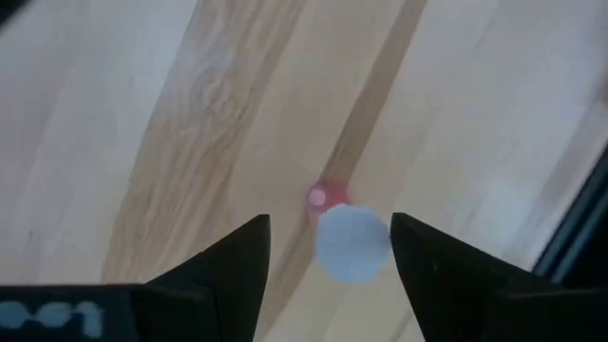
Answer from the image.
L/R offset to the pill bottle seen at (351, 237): right: 0.006 m
